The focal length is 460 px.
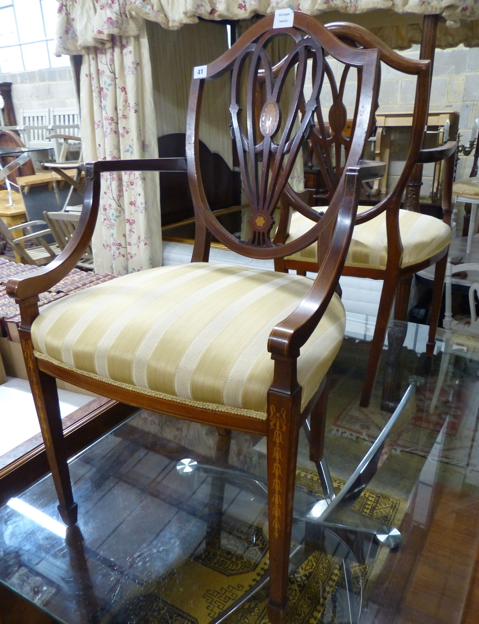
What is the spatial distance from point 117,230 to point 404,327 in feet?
4.72

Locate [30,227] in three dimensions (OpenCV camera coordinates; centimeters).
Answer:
(-139, -56, 305)

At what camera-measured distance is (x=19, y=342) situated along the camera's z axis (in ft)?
4.09

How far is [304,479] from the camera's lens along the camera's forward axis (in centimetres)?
95

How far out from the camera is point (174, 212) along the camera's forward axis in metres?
2.84

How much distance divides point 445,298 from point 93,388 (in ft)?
6.65

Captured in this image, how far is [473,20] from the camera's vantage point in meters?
1.90

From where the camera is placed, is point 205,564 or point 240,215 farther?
point 240,215

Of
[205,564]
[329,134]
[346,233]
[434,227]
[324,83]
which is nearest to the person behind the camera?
[346,233]

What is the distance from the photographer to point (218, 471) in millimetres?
981

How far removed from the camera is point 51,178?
10.4ft

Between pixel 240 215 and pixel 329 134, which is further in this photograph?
pixel 240 215

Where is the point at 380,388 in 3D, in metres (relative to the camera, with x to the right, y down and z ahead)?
(0.38, 0.21, 1.24)

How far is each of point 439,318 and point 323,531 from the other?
1820 mm

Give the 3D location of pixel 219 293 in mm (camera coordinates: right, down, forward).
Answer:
(-32, -31, 745)

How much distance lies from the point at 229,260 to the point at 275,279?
1.40 meters

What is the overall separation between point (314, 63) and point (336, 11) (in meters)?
1.81

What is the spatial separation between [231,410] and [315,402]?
157 millimetres

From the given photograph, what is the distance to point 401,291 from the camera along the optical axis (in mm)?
1490

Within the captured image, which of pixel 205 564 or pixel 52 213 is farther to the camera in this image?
pixel 52 213

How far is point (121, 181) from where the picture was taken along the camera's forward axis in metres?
2.19

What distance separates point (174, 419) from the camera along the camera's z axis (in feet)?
3.71

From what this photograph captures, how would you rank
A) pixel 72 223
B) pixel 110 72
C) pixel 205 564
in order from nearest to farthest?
pixel 205 564, pixel 110 72, pixel 72 223
